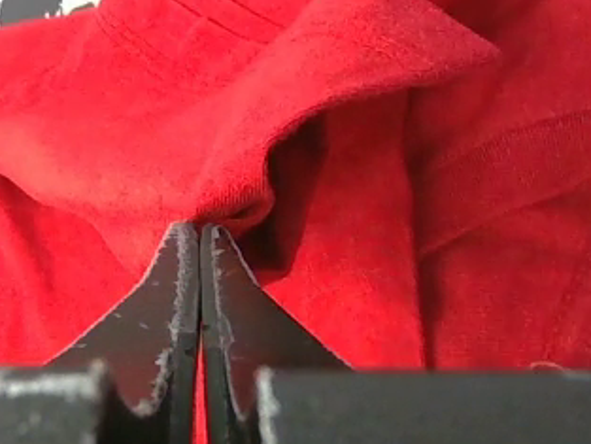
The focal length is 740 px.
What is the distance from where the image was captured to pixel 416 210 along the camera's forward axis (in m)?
0.202

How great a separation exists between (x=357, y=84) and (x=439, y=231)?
0.171ft

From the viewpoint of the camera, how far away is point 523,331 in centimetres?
19.0

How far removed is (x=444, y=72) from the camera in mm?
169

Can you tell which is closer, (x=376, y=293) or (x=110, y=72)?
(x=376, y=293)

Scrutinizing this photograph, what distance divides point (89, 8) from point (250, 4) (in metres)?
0.096

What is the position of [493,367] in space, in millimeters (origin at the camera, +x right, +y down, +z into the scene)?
(48, 35, 192)

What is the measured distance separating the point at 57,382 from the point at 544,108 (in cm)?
17.6

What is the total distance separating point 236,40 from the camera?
0.242 meters

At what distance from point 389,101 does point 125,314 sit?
0.402ft

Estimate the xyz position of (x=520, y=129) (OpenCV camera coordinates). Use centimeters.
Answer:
(5.6, -2.4, 19.2)

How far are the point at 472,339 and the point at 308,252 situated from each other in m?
0.047

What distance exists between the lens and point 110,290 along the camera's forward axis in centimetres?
27.2

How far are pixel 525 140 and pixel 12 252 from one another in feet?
0.664

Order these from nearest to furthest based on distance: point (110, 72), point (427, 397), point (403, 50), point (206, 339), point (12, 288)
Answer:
1. point (427, 397)
2. point (206, 339)
3. point (403, 50)
4. point (110, 72)
5. point (12, 288)

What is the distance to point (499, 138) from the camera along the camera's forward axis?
194 mm

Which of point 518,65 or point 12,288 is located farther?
point 12,288

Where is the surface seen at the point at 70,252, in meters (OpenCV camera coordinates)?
(-0.088, 0.012, 0.283)

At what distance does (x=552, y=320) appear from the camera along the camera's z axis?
188mm

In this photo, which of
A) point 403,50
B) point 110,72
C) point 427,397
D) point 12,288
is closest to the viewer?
point 427,397

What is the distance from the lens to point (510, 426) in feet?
0.116

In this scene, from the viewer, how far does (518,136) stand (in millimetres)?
192

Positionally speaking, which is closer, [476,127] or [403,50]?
[403,50]
